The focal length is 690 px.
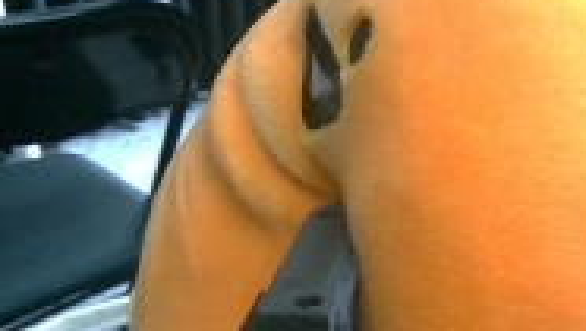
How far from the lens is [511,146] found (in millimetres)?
75

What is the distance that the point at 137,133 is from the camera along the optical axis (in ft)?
7.775

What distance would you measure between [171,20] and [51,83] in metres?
0.151

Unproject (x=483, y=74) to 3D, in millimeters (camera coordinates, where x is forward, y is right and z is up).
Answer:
(78, 22, 11)

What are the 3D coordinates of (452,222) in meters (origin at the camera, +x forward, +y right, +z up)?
(0.077, 0.018, -0.006)

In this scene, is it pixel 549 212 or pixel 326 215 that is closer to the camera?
pixel 549 212

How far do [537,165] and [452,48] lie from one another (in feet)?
0.057

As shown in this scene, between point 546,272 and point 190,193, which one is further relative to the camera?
point 190,193

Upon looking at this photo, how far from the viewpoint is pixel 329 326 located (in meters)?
0.076

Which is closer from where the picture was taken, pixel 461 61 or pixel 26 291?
pixel 461 61

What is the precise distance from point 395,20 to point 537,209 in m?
0.029

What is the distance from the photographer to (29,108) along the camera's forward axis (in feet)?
2.701

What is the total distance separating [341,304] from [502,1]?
40 millimetres

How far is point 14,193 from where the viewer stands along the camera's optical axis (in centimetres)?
113.3

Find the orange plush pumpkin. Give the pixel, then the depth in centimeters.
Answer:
(515, 244), 7.4 centimeters

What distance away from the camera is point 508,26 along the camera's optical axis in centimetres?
7.8

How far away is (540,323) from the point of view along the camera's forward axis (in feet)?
0.237

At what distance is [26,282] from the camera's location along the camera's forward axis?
932 mm
